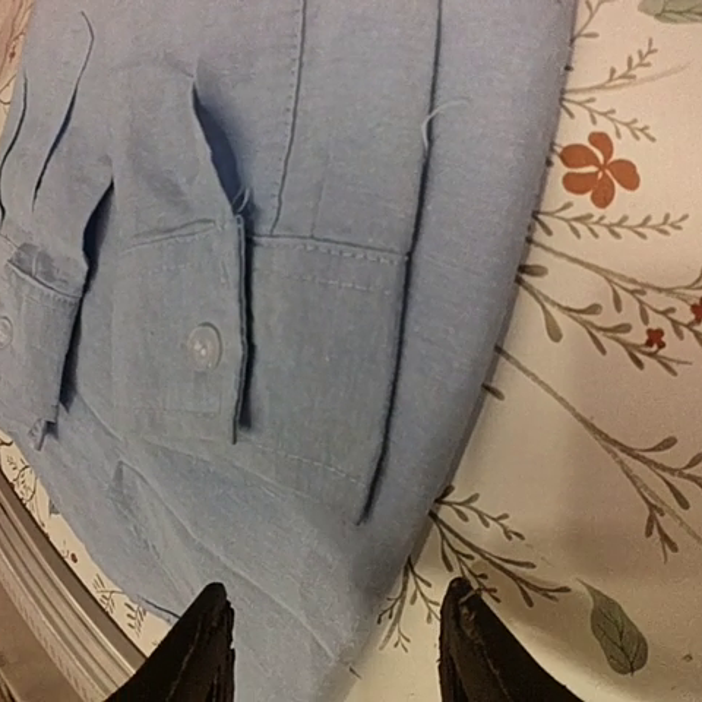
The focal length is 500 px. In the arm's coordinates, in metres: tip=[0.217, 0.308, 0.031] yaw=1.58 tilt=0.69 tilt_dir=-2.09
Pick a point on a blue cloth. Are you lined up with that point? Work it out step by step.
Blue cloth: pixel (249, 262)
Going straight down, the gripper lands at: (377, 568)
Gap right in the image ≈ -0.032 m
Gap up in the image ≈ 0.070 m
Image right, in the arm's axes = (cos(yaw), sin(yaw)) = (cos(1.58), sin(1.58)) = (-0.009, 1.000)
Image up, in the arm's axes = (-sin(yaw), cos(yaw)) = (-1.000, -0.009)
Move = gap right × image right + gap up × image up = -0.032 × (-0.009, 1.000) + 0.070 × (-1.000, -0.009) = (-0.070, -0.033) m
New position = tip + move = (0.217, 0.308) + (-0.070, -0.033) = (0.147, 0.275) m
Length of the move = √((-0.070)² + (-0.033)²) = 0.077 m
Lined up (within 0.02 m)? 0.077 ≥ 0.02, so no
